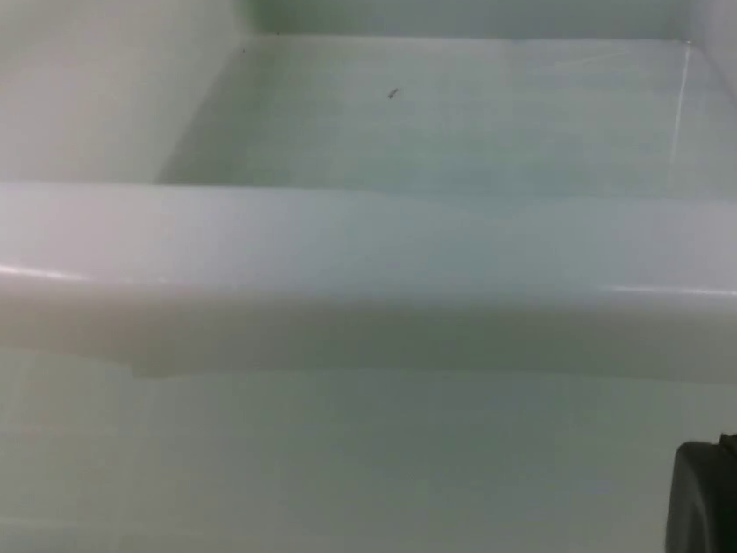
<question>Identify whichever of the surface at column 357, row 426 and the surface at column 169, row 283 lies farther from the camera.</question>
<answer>the surface at column 357, row 426</answer>
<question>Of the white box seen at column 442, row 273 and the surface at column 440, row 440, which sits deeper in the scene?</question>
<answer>the surface at column 440, row 440</answer>
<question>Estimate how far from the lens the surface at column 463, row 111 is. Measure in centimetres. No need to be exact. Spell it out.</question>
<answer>fifty-one centimetres</answer>
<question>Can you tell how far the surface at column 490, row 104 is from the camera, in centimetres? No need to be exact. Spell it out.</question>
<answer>fifty-two centimetres</answer>
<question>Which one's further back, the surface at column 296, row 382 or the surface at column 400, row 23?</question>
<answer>the surface at column 400, row 23</answer>
